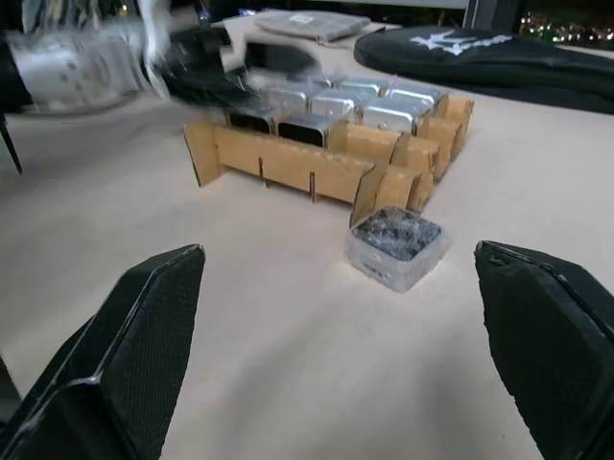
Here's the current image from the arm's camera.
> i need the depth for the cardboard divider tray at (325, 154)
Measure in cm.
25.6 cm
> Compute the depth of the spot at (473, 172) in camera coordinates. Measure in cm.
30.4 cm
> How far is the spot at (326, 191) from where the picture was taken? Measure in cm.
26.8 cm
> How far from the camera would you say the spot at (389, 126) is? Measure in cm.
28.5 cm
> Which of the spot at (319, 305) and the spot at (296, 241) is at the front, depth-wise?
the spot at (319, 305)
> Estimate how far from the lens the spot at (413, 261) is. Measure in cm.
19.8 cm
